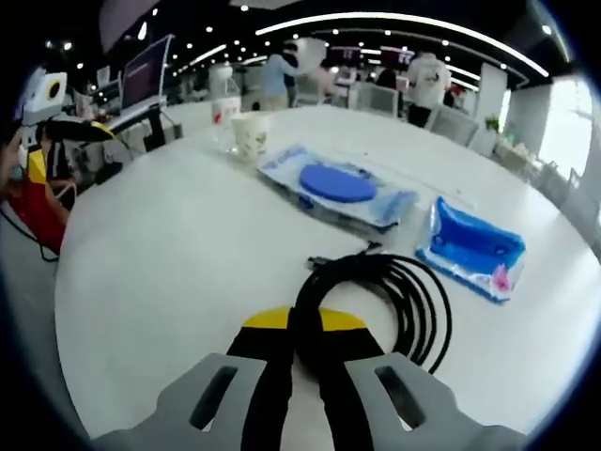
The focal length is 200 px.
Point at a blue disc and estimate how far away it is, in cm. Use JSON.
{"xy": [332, 183], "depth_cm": 24.4}
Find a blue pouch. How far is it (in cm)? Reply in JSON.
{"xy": [464, 237], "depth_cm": 15.6}
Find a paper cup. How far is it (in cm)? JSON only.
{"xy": [251, 126], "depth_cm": 27.6}
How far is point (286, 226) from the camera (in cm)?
19.9
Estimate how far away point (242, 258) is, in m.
0.17
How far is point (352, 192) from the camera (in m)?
0.23
